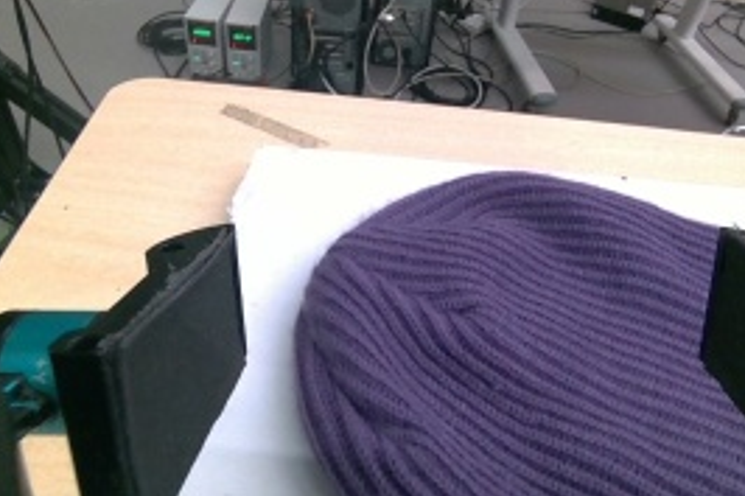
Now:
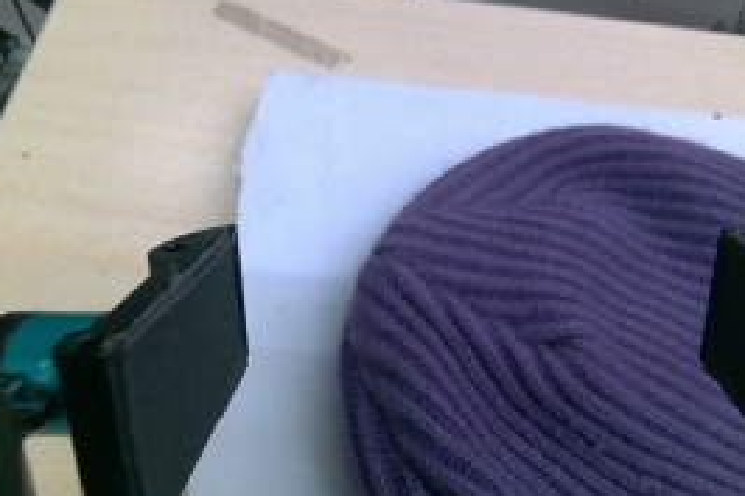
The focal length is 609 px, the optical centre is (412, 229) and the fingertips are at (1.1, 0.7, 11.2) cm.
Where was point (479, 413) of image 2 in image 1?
[399, 358]
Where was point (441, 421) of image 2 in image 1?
[366, 357]
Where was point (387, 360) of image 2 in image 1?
[329, 317]
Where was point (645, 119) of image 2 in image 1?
[555, 173]
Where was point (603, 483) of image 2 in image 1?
[500, 416]
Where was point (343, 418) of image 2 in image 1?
[294, 367]
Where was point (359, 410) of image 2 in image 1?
[306, 355]
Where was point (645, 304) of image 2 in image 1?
[544, 294]
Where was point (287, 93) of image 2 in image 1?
[274, 159]
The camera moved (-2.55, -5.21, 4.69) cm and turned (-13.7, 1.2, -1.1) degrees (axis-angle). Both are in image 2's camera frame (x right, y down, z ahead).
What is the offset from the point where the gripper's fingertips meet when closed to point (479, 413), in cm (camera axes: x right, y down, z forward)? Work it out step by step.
Same point in image 1: (399, 358)
Lens distortion: small
With the camera's turn undone = (399, 358) rotated by (13.7, -1.2, 1.1) degrees = (386, 210)
Disparity in y = 210 − 413 = -203 px
Pixels from centre = 210 − 229 = -19 px
Depth = (focal length × move down − pixels from centre × move ahead) / disparity = (609 × (-5.21) − (-19) × 4.69) / (-203) = (-3172.89 − (-89.11)) / (-203) = -3083.78 / (-203) = 15.2 cm
Right of the camera = (x − centre x) × depth / focal length = (479 − 412) × 15.2 / 609 = 1.7 cm
Down from the camera = (y − centre y) × depth / focal length = (413 − 229) × 15.2 / 609 = 4.6 cm
Offset = (right, down, depth) − fingertips = (1.7, 4.6, 15.2) − (1.1, 0.7, 11.2) = (0.6, 3.9, 4.0) cm
Is that point where the fingertips would close? no
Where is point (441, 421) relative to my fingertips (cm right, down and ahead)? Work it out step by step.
Same point in image 1: (366, 357)
Lens distortion: small
With the camera's turn undone = (366, 357) rotated by (13.7, -1.2, 1.1) degrees = (353, 209)
Disparity in y = 209 − 421 = -212 px
Pixels from centre = 209 − 229 = -20 px
Depth = (focal length × move down − pixels from centre × move ahead) / disparity = (609 × (-5.21) − (-20) × 4.69) / (-212) = (-3172.89 − (-93.8)) / (-212) = -3079.09 / (-212) = 14.5 cm
Right of the camera = (x − centre x) × depth / focal length = (441 − 412) × 14.5 / 609 = 0.7 cm
Down from the camera = (y − centre y) × depth / focal length = (421 − 229) × 14.5 / 609 = 4.6 cm
Offset = (right, down, depth) − fingertips = (0.7, 4.6, 14.5) − (1.1, 0.7, 11.2) = (-0.4, 3.9, 3.3) cm
Is that point where the fingertips would close? no
